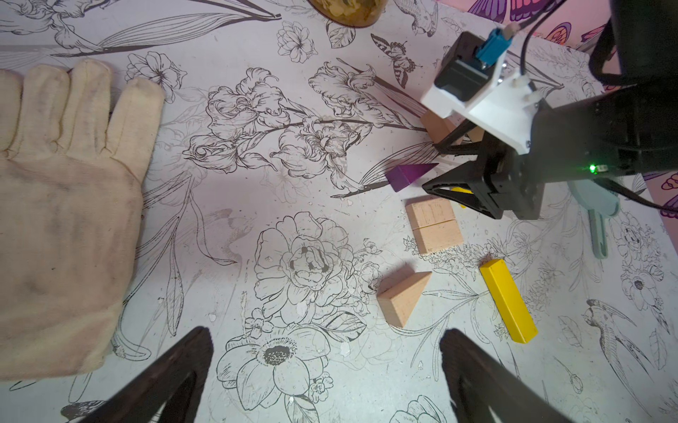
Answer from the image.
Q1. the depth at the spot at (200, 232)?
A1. Approximately 22.4 cm.

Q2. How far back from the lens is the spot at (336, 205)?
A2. Approximately 27.4 cm.

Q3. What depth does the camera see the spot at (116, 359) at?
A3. Approximately 18.2 cm.

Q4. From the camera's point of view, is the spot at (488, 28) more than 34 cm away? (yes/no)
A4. Yes.

